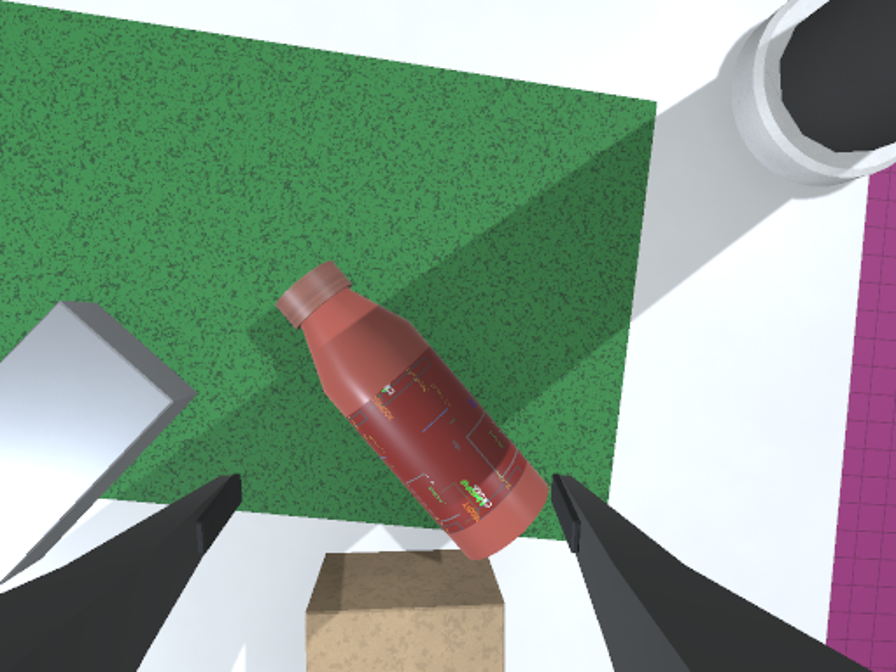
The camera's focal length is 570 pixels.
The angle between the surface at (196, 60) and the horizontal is 0°.
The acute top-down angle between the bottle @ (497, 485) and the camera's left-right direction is 50°.
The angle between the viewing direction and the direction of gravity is 4°.
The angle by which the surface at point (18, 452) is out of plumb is 90°.
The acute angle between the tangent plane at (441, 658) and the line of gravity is 90°.
